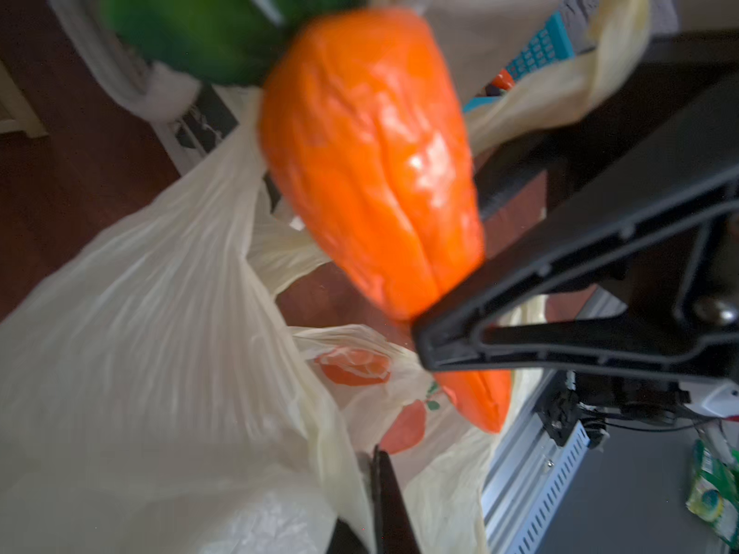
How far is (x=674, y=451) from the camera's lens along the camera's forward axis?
1.884ft

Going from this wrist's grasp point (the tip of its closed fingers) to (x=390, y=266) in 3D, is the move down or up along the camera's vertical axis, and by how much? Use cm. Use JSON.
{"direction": "up", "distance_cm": 5.6}

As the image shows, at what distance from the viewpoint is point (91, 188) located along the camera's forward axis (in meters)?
0.250

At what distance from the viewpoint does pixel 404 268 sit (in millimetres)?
59

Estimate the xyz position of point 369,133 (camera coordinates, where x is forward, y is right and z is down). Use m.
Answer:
(0.046, 0.000, -0.019)

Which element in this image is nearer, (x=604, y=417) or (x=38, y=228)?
(x=38, y=228)

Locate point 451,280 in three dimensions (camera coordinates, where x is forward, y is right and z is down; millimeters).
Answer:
(65, 17, 1)

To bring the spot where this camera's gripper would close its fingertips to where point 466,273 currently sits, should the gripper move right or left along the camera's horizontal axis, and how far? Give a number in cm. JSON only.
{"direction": "right", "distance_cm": 2.0}

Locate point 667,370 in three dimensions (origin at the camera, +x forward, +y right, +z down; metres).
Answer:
(0.078, 0.076, 0.022)

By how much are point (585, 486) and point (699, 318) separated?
0.523 meters

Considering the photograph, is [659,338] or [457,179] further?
[659,338]

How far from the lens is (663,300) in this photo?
0.246 feet

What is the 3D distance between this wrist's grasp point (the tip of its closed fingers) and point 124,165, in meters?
0.300

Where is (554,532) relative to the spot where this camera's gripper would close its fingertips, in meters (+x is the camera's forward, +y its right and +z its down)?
(0.304, 0.245, 0.262)

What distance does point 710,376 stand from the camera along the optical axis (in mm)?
76

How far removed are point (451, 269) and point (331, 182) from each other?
2.9cm

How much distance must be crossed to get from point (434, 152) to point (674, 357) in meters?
0.076

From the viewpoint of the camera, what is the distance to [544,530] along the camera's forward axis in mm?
390

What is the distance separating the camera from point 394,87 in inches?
1.78

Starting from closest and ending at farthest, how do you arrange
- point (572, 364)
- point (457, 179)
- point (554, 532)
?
point (457, 179)
point (572, 364)
point (554, 532)

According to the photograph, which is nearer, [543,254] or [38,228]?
[543,254]

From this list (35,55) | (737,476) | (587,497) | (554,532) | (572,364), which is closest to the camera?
(572,364)

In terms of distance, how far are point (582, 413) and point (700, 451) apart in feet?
1.238

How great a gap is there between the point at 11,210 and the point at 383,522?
0.316 m

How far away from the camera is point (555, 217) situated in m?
0.061

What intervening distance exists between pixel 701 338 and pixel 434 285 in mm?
64

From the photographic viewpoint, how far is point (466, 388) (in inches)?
3.53
